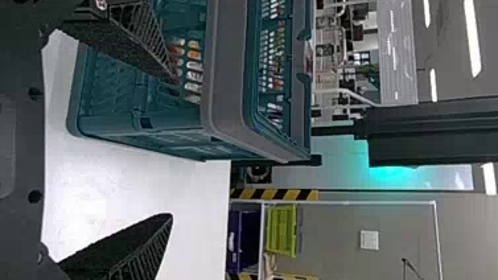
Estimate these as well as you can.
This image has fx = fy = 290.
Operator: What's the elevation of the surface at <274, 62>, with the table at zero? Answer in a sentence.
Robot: The surface at <274, 62> is 155 millimetres above the table.
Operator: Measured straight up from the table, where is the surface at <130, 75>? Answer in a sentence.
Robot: Measured up from the table, the surface at <130, 75> is at 80 millimetres.
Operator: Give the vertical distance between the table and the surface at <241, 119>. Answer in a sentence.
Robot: The surface at <241, 119> is 234 millimetres above the table.
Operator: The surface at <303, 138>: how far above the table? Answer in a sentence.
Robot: Measured up from the table, the surface at <303, 138> is at 228 millimetres.
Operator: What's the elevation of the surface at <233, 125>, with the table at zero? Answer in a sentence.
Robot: The surface at <233, 125> is 224 millimetres above the table.
